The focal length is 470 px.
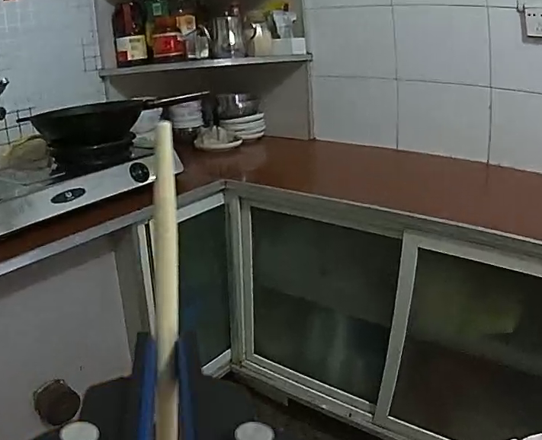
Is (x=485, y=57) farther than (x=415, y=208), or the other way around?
(x=485, y=57)

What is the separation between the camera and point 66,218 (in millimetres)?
977

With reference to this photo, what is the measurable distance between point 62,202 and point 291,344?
790 millimetres

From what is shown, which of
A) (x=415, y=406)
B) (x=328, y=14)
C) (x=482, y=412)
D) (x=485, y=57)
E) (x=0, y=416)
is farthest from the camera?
(x=328, y=14)

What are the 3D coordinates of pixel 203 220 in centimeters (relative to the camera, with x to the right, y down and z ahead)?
(-17.9, 0.1, 124.9)

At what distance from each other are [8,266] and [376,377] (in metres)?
0.959

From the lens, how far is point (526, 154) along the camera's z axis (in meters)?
1.305

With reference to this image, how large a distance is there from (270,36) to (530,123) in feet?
2.992

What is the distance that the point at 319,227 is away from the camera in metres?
1.187

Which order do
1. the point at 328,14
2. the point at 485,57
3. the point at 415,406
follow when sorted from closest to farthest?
the point at 415,406 < the point at 485,57 < the point at 328,14

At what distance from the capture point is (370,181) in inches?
47.87

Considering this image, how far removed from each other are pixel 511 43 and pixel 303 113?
2.668 ft

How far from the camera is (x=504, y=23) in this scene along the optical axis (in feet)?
3.978

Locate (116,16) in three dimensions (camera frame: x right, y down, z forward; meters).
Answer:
(-0.515, -0.725, 1.478)

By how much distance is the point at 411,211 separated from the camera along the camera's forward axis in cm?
99.8

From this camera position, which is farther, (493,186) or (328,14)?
(328,14)

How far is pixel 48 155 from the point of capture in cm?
124.9

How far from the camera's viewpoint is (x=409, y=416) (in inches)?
45.82

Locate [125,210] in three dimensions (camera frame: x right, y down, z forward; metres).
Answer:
(-0.332, -0.022, 1.038)

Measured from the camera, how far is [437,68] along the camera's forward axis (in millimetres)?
1392

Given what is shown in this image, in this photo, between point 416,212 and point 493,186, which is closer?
point 416,212

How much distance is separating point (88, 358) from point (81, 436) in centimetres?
114.8

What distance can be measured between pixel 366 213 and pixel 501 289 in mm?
357
